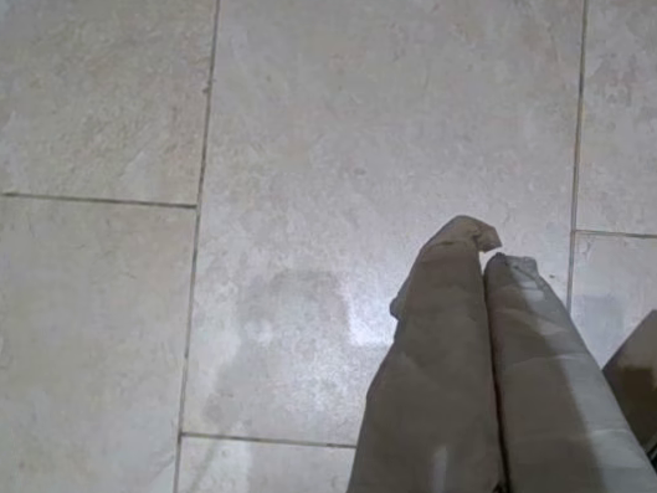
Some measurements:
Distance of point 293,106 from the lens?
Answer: 755 millimeters
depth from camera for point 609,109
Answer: 715 millimeters
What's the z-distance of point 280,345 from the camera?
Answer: 739 millimeters
